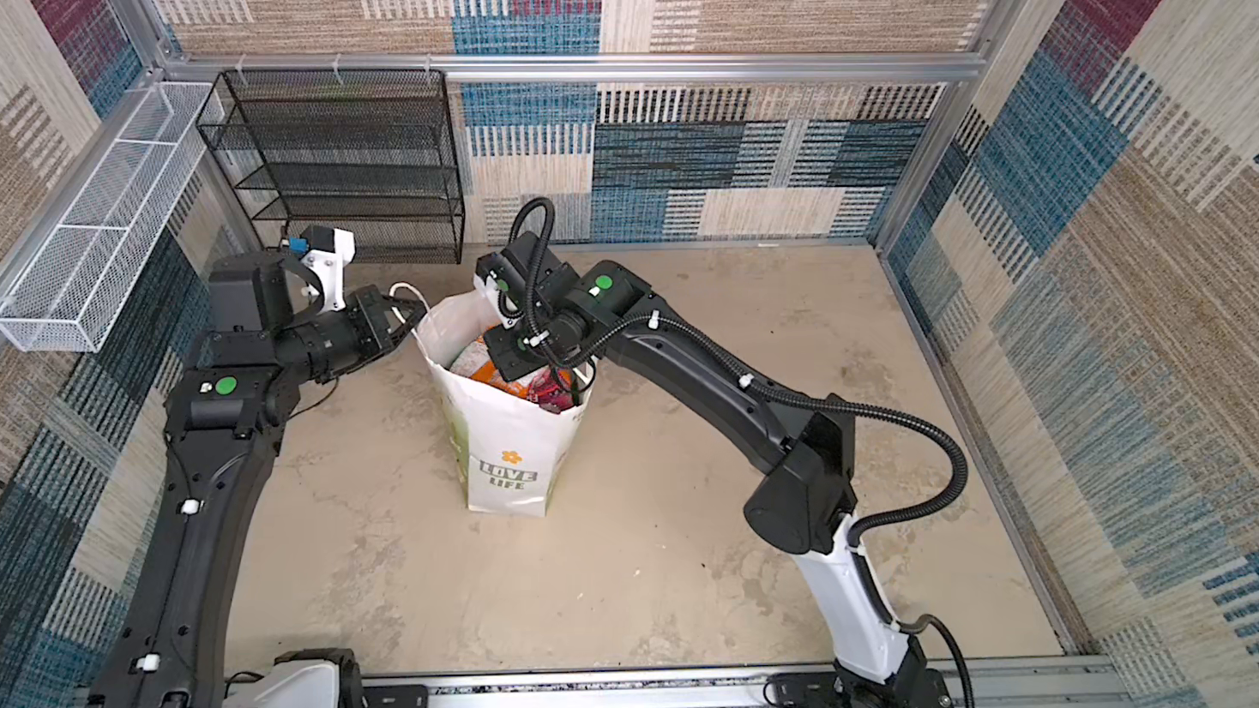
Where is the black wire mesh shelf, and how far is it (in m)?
(296, 152), 1.106 m
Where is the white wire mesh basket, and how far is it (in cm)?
(71, 295), 71.1 cm
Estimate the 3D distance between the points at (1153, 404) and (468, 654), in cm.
83.5
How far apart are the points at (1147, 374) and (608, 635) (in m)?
0.689
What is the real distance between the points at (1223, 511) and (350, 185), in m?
1.224
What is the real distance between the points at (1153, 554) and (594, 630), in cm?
63.7
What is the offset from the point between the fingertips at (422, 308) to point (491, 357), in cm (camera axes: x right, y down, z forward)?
7.4, 5.7, 3.3
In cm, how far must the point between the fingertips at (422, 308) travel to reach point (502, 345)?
10.1
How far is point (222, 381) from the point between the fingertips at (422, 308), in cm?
25.3
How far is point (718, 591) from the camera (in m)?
0.841
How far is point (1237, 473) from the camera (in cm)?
63.5
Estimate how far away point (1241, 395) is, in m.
0.628
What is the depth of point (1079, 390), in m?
0.827
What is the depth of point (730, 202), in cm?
122.8
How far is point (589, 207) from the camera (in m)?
1.219
